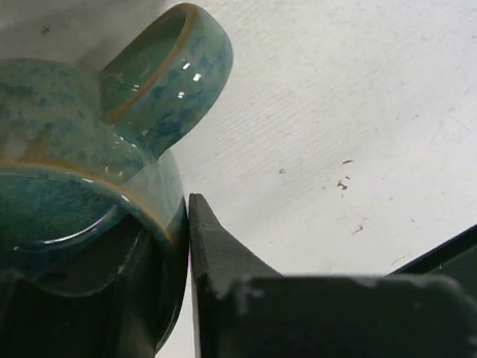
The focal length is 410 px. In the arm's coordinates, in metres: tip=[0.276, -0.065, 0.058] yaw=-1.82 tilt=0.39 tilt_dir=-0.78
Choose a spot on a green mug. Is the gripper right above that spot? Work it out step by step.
Green mug: pixel (23, 159)
Going straight down, the gripper lands at: (175, 200)
Gap right in the image ~ -0.041 m
Gap up in the image ~ 0.041 m
Image right, in the arm's axes = (cos(yaw), sin(yaw)) = (cos(-1.82), sin(-1.82)) = (-0.247, -0.969)
Image up, in the arm's axes = (-sin(yaw), cos(yaw)) = (0.969, -0.247)
Move = gap right * image right + gap up * image up = -0.041 * (-0.247, -0.969) + 0.041 * (0.969, -0.247) = (0.050, 0.030) m
Goal = tip + move = (0.276, -0.065) + (0.050, 0.030) = (0.326, -0.035) m
Distance to move = sqrt(0.050**2 + 0.030**2) = 0.058 m
Lined up (within 0.02 m)? 0.058 >= 0.02, so no
